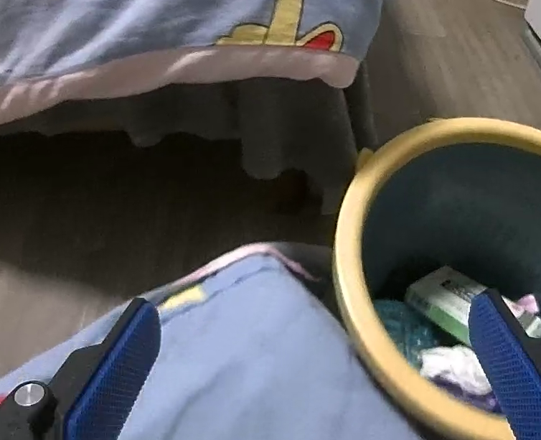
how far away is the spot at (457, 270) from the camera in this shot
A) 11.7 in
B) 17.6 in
B)
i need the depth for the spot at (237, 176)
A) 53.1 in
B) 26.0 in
B)
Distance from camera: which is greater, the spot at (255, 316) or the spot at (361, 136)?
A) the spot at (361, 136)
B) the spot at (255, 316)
A)
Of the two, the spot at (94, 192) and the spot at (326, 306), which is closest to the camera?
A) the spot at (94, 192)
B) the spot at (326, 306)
B)
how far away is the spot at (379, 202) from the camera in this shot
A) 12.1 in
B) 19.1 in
A)
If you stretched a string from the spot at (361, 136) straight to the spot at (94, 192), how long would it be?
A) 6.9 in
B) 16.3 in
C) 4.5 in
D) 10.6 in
B)
